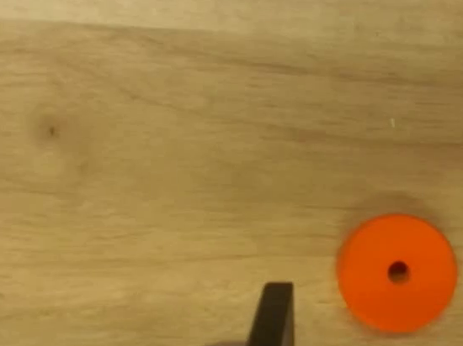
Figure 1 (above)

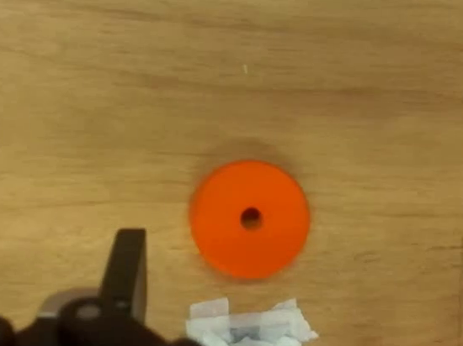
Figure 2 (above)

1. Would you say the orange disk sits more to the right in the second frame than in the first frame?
No
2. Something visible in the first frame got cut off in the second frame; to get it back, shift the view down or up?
Up
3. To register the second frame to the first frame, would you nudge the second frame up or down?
Down
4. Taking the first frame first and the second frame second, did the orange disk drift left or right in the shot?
Left
